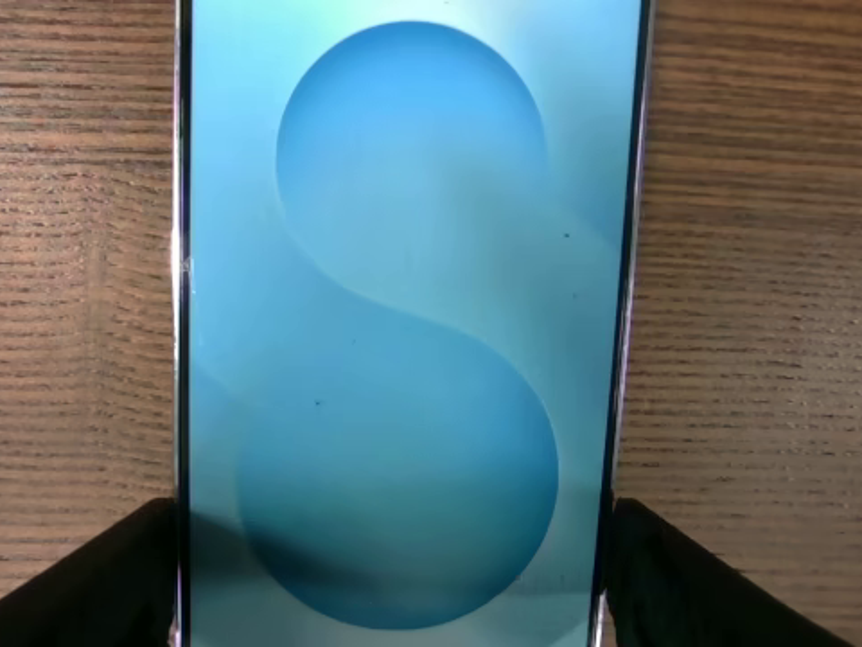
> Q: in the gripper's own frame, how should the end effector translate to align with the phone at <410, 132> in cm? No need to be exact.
0cm right and 6cm up
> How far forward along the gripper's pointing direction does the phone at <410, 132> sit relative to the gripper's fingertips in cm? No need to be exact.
2cm
